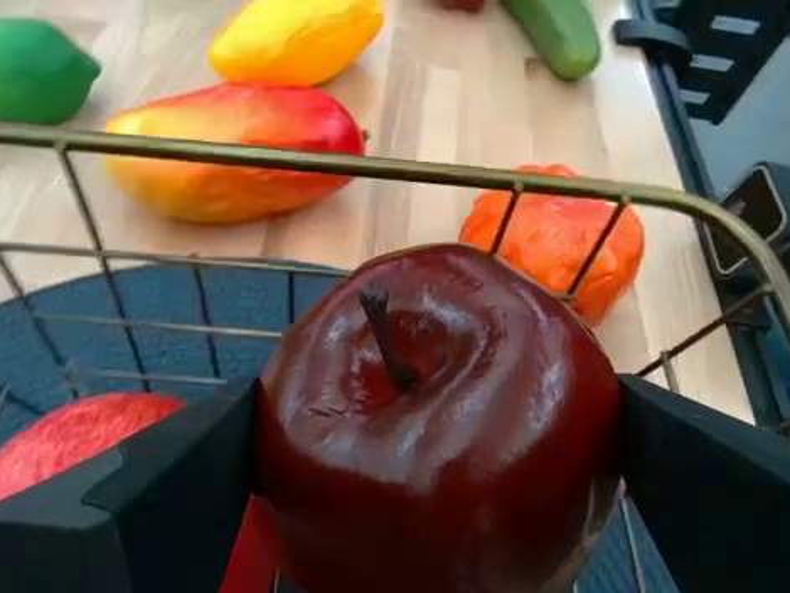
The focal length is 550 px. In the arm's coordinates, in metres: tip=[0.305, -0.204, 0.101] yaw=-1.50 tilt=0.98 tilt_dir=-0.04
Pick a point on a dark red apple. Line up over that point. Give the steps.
Dark red apple: at (437, 428)
Spot straight below the gripper: (430, 403)
Offset right in the picture: about -0.005 m
Offset up in the picture: about -0.016 m
Picture right, in the arm's axes = (cos(yaw), sin(yaw)) = (cos(-1.50), sin(-1.50)) = (0.071, -0.997)
Picture up, in the arm's axes = (-sin(yaw), cos(yaw)) = (0.997, 0.071)
Move = offset right * picture right + offset up * picture up = -0.005 * (0.071, -0.997) + (-0.016) * (0.997, 0.071) = (-0.016, 0.004) m
Goal = tip + move = (0.305, -0.204) + (-0.016, 0.004) = (0.289, -0.200) m
Distance to move = sqrt((-0.016)^2 + 0.004^2) = 0.016 m
Lined up to begin with (within 0.02 m)? 0.016 < 0.02, so yes
